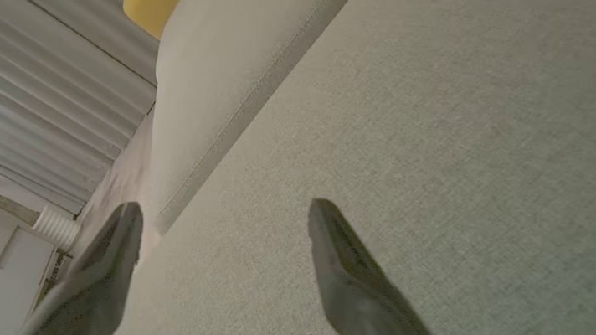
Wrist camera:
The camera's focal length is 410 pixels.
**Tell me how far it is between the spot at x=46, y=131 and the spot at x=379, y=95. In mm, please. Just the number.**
4124

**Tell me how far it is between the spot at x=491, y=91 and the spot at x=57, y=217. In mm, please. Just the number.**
3811

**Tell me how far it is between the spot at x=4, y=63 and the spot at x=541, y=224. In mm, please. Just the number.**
4202

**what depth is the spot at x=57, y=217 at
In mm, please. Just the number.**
3306

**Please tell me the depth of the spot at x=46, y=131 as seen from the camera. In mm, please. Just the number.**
3600

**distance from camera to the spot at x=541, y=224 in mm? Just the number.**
174

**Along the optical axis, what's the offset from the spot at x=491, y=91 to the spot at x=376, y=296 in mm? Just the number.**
-142

